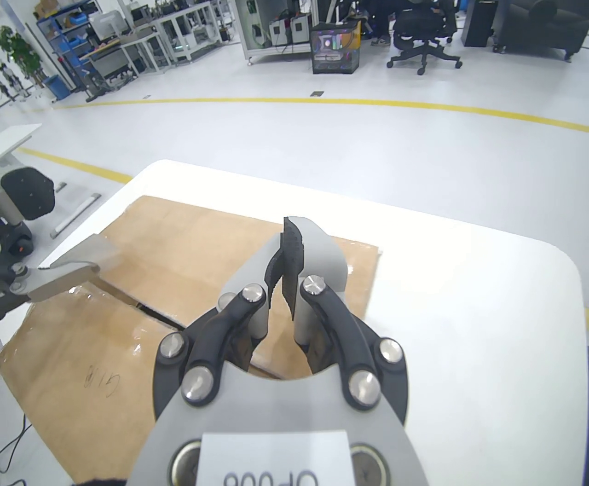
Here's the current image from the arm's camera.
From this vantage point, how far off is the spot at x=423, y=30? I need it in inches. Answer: 71.6 in
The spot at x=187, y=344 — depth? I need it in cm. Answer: 7.2 cm
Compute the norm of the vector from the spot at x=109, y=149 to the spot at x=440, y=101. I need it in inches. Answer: 129.1 in
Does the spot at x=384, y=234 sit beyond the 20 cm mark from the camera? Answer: Yes
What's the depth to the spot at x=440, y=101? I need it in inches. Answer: 64.4 in
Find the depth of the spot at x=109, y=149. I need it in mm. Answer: 2407 mm
